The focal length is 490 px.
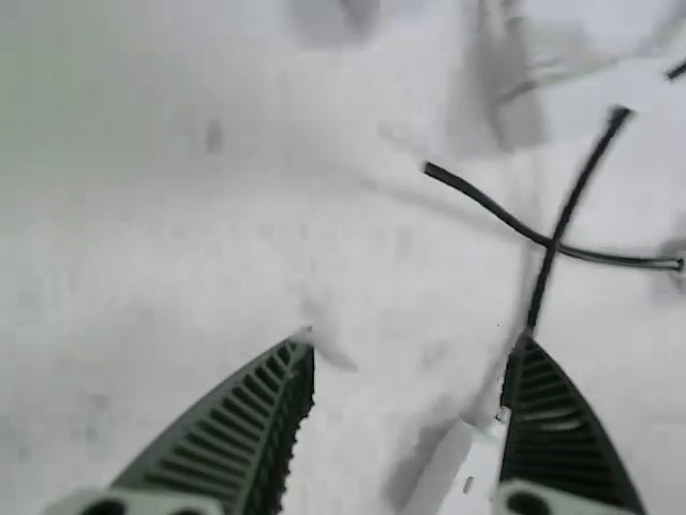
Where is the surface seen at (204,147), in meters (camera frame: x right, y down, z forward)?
(-0.041, -0.034, 0.156)

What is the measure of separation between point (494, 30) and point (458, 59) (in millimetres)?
15

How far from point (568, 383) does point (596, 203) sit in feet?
0.33

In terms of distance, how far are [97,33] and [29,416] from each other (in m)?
0.13

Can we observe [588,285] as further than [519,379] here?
Yes

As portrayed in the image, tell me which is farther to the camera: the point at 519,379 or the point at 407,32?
the point at 407,32

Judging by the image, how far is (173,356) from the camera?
171 millimetres

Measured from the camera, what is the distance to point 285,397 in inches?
4.12

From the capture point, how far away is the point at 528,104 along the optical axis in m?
0.17

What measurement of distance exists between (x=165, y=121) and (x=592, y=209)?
151 mm

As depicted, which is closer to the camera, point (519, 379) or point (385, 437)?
point (519, 379)

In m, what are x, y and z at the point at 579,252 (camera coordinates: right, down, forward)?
(0.091, 0.000, 0.181)

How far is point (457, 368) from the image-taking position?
0.607ft

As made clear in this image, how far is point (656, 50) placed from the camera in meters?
0.17

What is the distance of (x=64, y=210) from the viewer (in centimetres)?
15.6

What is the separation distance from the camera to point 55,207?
0.509ft

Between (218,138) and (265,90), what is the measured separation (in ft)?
0.07

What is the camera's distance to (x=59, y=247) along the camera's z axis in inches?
6.22

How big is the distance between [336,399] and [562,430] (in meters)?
0.10

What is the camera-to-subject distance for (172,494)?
0.08 meters

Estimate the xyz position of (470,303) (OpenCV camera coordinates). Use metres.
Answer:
(0.051, 0.019, 0.180)
